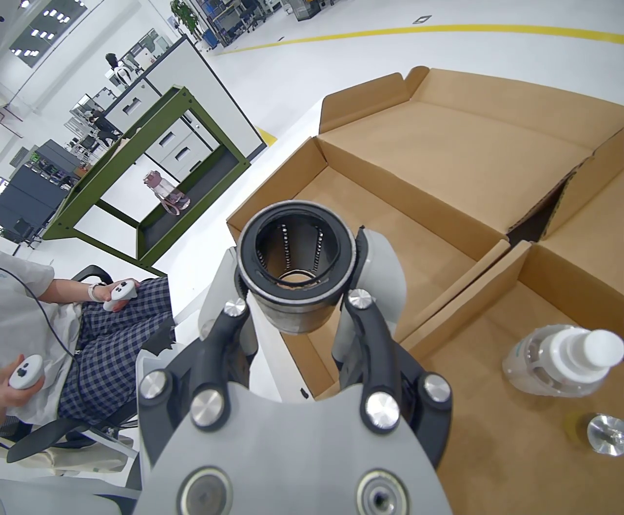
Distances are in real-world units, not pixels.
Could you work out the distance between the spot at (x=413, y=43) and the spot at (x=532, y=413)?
230.0 centimetres
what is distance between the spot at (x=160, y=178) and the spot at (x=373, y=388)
123.1 centimetres
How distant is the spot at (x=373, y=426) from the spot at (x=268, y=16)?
703.8 centimetres
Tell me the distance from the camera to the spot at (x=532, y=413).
16.4 centimetres
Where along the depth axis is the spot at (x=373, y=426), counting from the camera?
5.4 centimetres
